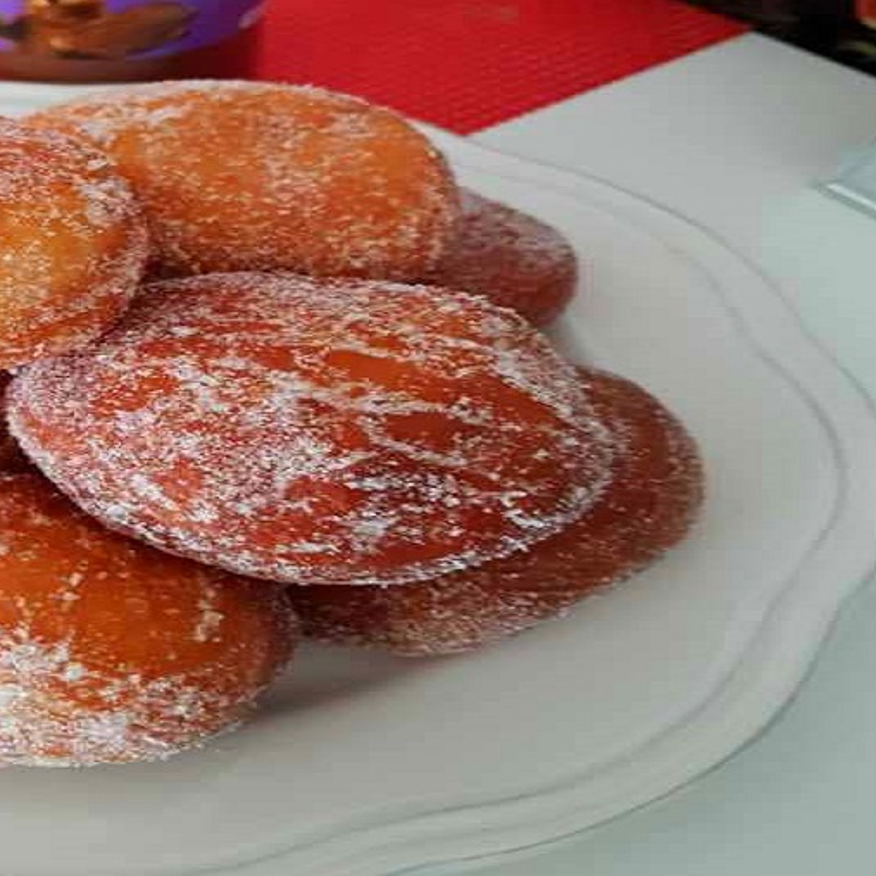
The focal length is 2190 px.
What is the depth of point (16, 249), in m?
0.34
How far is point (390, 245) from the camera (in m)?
0.39
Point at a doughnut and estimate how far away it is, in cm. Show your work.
Location: (318, 428)
Opposite edges: (7, 412), (607, 444)
Apparent span = sqrt((607 - 7)**2 + (444 - 412)**2) = 601 px
Real span ~ 9.3 cm
Distance = focal length * real span / apparent span = 2190 * 9.3 / 601 = 33.9 cm
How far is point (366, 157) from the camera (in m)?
0.40
